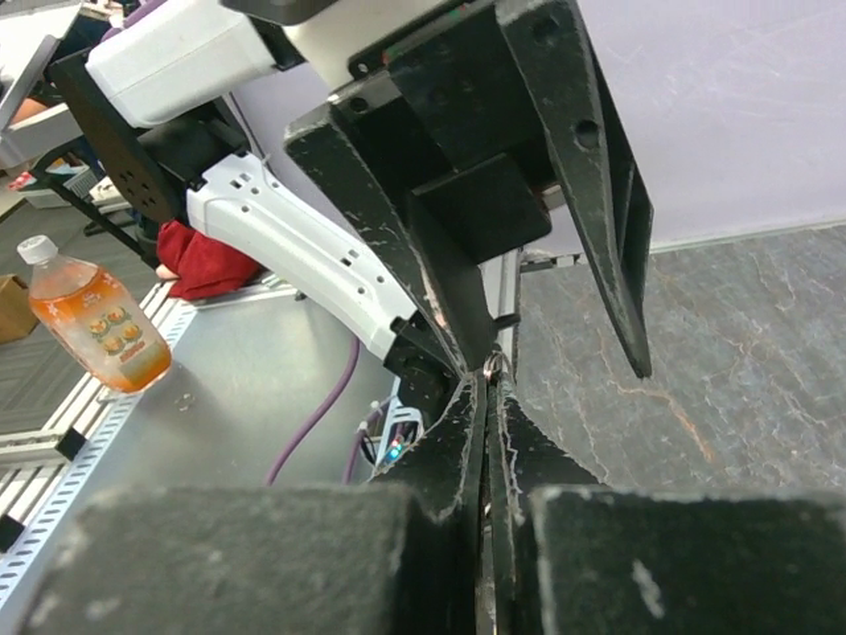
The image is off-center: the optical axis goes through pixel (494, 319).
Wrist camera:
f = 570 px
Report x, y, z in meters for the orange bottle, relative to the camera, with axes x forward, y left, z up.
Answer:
(0.611, 0.444, 0.017)
